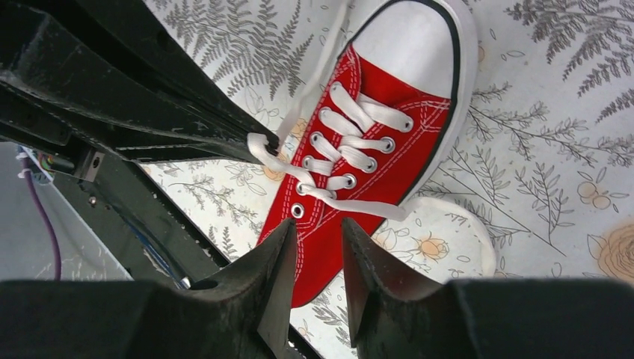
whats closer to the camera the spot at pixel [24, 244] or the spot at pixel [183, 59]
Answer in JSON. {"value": "spot at pixel [183, 59]"}
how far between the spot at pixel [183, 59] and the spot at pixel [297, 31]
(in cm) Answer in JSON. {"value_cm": 13.6}
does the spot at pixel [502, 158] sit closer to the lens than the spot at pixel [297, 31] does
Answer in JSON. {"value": true}
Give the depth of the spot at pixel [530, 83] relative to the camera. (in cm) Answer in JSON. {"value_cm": 19.3}
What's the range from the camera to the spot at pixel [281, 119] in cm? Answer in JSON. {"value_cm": 27.0}
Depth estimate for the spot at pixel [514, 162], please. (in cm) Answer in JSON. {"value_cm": 20.4}
